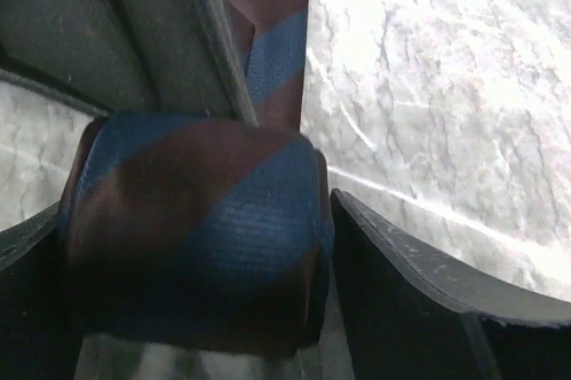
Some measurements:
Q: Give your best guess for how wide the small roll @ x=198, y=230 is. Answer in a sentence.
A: To grasp the small roll @ x=198, y=230, the gripper must open about 0.061 meters.
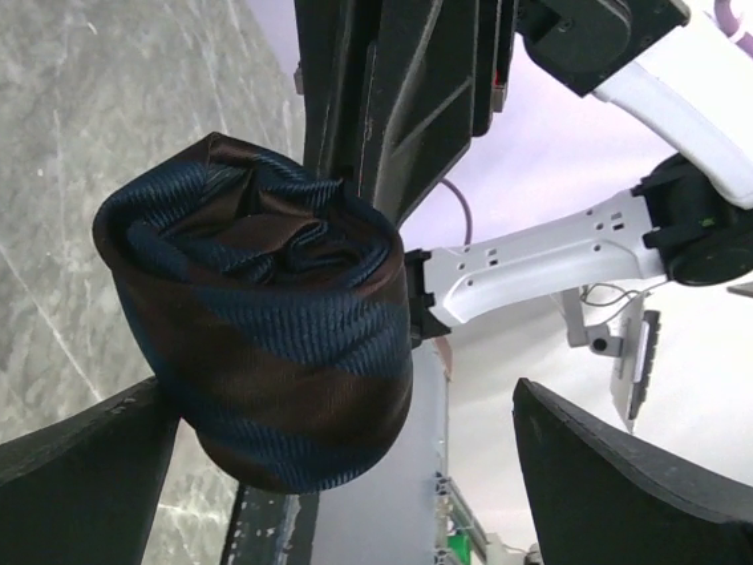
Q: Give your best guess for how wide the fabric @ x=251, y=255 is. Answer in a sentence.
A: To grasp the fabric @ x=251, y=255, the gripper must open about 0.061 meters.
